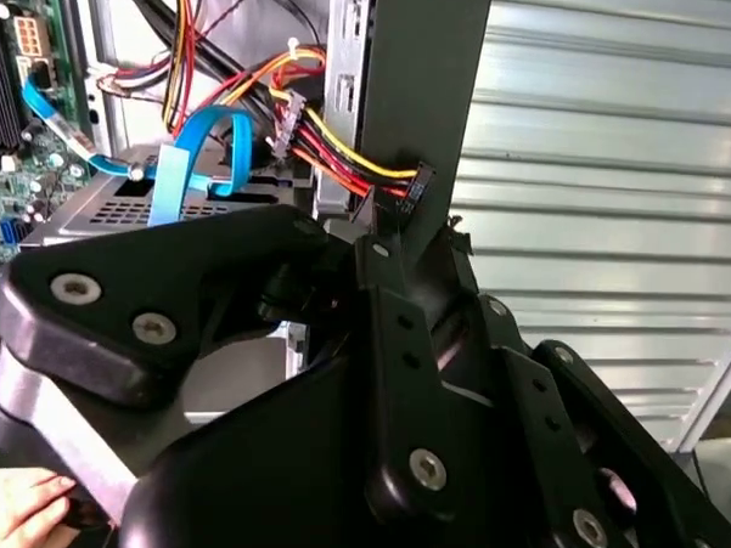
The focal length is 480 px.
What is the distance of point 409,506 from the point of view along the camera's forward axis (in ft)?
0.200

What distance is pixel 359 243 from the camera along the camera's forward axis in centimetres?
12.4

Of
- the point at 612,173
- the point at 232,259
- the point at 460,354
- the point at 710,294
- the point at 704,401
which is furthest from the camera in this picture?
the point at 704,401

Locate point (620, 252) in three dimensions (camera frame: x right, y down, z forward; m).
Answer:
(0.222, -0.019, 0.414)

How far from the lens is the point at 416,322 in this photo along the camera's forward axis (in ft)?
0.317

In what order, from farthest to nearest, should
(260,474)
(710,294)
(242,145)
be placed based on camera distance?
1. (710,294)
2. (242,145)
3. (260,474)

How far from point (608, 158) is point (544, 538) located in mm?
367

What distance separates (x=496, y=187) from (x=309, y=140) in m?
0.241

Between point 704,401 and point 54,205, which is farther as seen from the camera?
point 704,401

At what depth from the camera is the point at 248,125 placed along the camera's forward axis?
209 millimetres

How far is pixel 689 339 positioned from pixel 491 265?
242mm

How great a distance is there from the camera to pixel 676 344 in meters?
0.479

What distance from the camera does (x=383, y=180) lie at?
163 millimetres

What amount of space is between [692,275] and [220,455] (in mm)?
493

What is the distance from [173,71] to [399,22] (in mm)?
138

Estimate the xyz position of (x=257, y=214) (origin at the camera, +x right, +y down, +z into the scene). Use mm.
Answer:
(-24, -13, 108)

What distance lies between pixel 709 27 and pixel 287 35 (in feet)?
0.948

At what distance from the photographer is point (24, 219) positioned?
0.314 m

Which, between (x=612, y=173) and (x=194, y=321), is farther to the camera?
(x=612, y=173)

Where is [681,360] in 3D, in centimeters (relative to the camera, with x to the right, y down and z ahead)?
(32.6, 8.9, 49.1)

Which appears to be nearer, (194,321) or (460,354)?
(194,321)

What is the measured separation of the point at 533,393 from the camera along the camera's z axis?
0.303ft

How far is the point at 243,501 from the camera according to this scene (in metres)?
0.059
